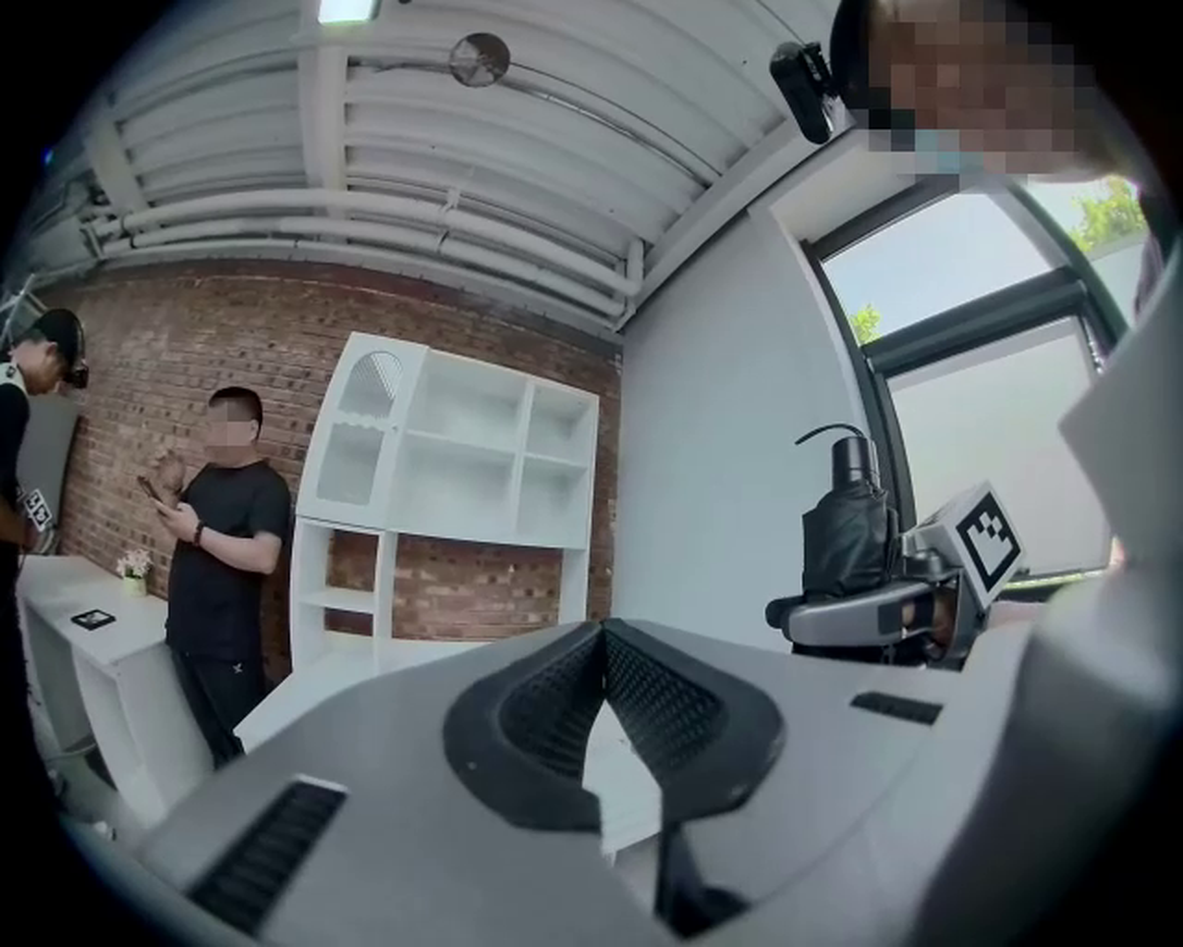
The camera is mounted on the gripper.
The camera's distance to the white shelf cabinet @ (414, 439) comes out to 34 inches.
